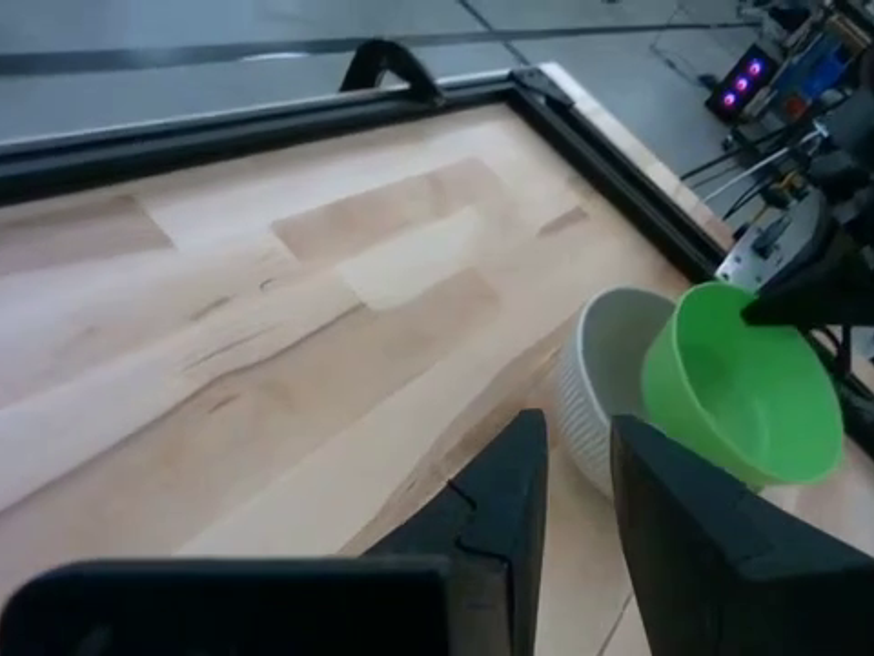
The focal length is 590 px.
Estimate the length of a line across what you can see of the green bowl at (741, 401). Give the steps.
Physical size: about 11.8 cm
Edge pixels: (659, 332), (840, 452)
Size in pixels = sqrt((840 - 659)^2 + (452 - 332)^2) = 217 px
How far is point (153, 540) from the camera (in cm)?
23.2
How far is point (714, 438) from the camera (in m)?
0.279
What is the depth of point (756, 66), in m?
3.748
